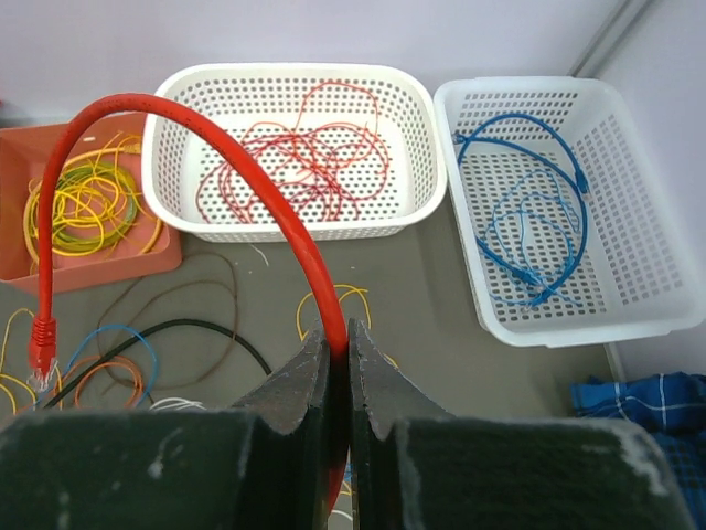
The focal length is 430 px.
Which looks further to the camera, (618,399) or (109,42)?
(109,42)

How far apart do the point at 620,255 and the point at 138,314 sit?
2.027ft

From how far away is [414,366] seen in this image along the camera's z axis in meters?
0.523

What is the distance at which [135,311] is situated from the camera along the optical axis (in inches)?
20.28

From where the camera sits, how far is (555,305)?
0.566m

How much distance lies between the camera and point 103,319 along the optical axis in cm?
50.8

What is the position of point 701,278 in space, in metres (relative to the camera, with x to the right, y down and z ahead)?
(0.391, 0.011, 0.480)

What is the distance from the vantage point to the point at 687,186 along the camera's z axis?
0.495 metres

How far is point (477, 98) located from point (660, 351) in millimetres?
390

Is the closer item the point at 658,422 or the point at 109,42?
the point at 658,422

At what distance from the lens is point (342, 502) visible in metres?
0.098

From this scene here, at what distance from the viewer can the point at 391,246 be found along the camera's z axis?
0.579m

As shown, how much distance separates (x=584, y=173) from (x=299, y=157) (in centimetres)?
40.4

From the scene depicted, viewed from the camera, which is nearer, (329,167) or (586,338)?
(586,338)

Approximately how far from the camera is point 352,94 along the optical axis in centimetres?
60.6

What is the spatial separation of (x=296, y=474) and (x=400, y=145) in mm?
617

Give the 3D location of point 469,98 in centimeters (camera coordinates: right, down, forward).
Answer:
(15.6, -22.7, 57.5)
